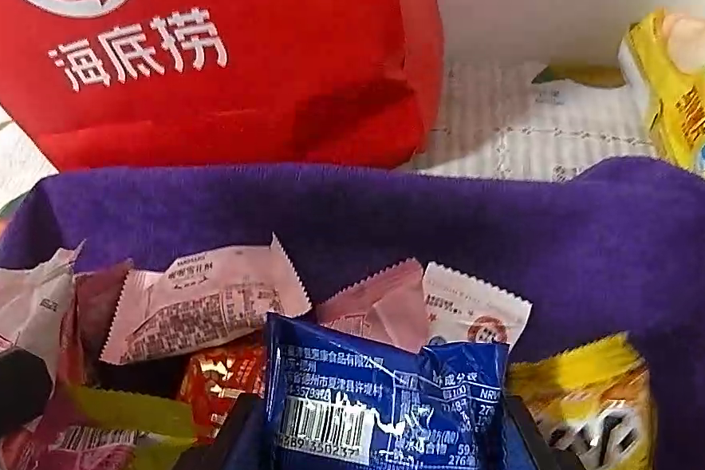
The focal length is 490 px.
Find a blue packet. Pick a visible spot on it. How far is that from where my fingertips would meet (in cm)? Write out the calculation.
Where the fingertips would meet: pixel (385, 415), depth ~ 12.9 cm
Blue packet: pixel (381, 436), depth ~ 10.0 cm
Forward = object depth - fingertip depth = 10.0 - 12.9 = -2.9 cm
Right of the fingertips ~ -0.1 cm
Down from the fingertips ~ -0.4 cm
Distance = sqrt(forward**2 + right**2 + down**2) = sqrt((-2.9)**2 + (-0.1)**2 + (-0.4)**2) = 2.9 cm
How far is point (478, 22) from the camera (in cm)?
25.2
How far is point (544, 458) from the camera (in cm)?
8.6
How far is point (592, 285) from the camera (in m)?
0.161
